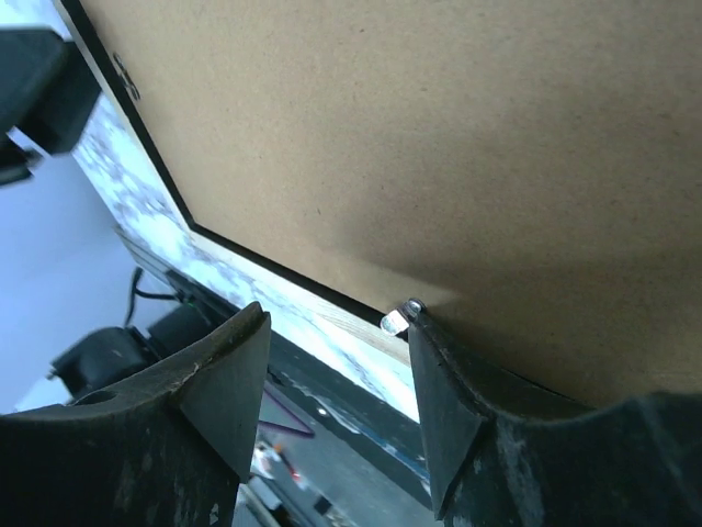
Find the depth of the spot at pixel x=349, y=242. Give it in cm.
15.9

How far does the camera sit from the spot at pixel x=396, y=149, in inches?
4.6

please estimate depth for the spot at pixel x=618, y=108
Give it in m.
0.072

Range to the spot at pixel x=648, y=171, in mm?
74

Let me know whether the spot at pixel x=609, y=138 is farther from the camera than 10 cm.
No.

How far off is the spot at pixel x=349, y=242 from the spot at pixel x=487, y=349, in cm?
6.1

